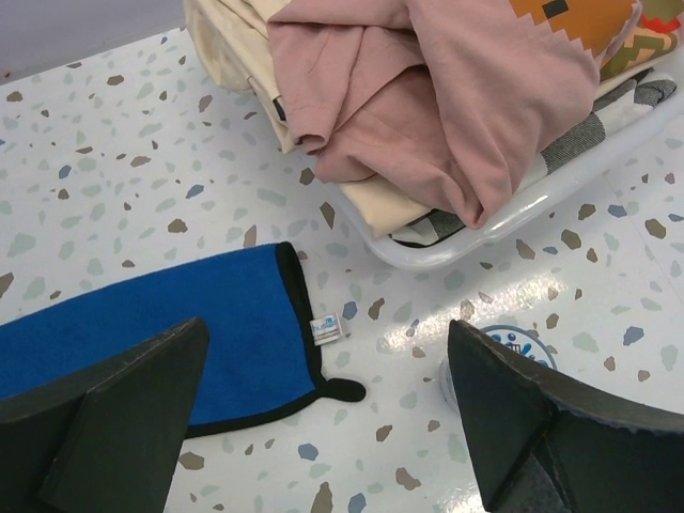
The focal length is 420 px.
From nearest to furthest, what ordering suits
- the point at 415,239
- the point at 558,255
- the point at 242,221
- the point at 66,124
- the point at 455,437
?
1. the point at 415,239
2. the point at 455,437
3. the point at 558,255
4. the point at 242,221
5. the point at 66,124

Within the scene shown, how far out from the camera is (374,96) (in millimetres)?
239

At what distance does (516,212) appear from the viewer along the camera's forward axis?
253mm

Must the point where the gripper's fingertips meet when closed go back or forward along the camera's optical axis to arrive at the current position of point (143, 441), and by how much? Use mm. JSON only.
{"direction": "back", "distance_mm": 47}

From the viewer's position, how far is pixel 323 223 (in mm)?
378

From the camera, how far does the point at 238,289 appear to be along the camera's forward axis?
34.9 cm

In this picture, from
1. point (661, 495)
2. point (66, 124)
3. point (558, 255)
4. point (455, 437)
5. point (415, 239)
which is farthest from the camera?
point (66, 124)

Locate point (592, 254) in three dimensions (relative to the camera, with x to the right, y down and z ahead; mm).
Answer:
(205, -4, 347)

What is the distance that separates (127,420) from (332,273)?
0.273 metres

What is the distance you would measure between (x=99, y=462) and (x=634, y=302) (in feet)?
1.229

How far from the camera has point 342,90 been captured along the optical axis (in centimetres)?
23.6

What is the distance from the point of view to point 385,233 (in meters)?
0.250

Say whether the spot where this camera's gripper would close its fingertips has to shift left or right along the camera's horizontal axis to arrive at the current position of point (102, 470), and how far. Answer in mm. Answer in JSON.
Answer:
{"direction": "left", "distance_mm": 42}

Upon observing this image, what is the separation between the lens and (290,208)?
1.267 ft

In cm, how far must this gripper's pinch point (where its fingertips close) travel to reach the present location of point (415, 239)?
13.6

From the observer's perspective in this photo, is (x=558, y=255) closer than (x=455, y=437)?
No

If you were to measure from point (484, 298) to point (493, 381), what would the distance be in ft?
0.831

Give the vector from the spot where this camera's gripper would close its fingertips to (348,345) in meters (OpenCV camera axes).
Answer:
(0.008, 0.046, 0.194)

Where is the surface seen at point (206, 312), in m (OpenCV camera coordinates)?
(-0.120, 0.044, 0.351)

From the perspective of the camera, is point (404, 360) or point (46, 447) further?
point (404, 360)

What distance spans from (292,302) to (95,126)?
0.987ft

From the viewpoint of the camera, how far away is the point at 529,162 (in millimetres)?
233

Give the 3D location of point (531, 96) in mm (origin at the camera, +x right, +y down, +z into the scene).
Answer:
(92, -82, 207)

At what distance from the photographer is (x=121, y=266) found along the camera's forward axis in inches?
15.08

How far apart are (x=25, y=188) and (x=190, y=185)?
7.00 inches

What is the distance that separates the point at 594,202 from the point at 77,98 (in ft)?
1.759

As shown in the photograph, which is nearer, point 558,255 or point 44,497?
point 44,497
